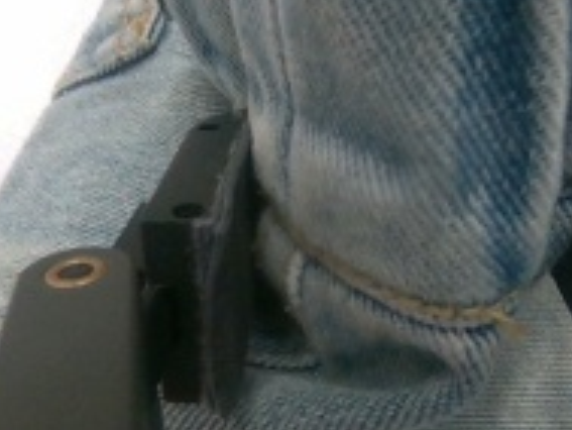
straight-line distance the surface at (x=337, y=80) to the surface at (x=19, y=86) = 13 cm
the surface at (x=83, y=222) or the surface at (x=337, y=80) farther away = the surface at (x=83, y=222)
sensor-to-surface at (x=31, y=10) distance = 19 cm
